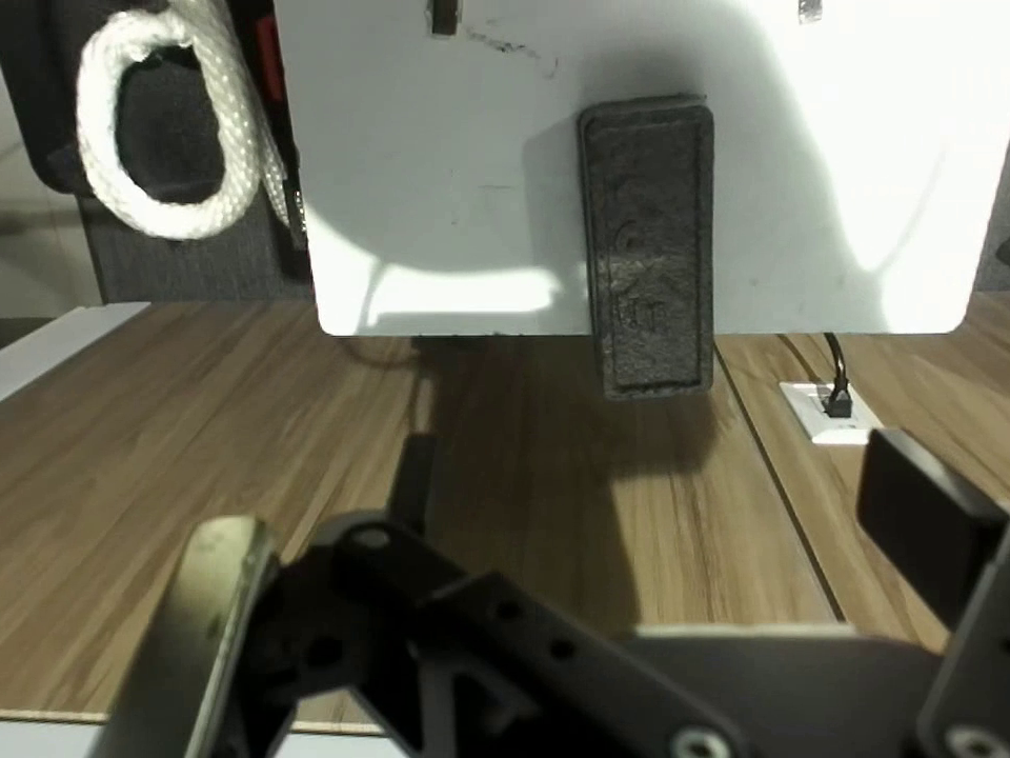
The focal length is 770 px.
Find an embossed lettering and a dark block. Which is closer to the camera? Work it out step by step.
Embossed lettering: pixel (645, 314), depth ≈ 34.2 cm
Dark block: pixel (653, 157), depth ≈ 30.8 cm
Depths: 30.8 < 34.2
Answer: dark block
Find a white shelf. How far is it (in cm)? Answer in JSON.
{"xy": [436, 231], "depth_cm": 35.0}
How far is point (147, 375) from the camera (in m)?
1.063
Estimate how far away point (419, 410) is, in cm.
93.4
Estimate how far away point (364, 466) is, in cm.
81.0
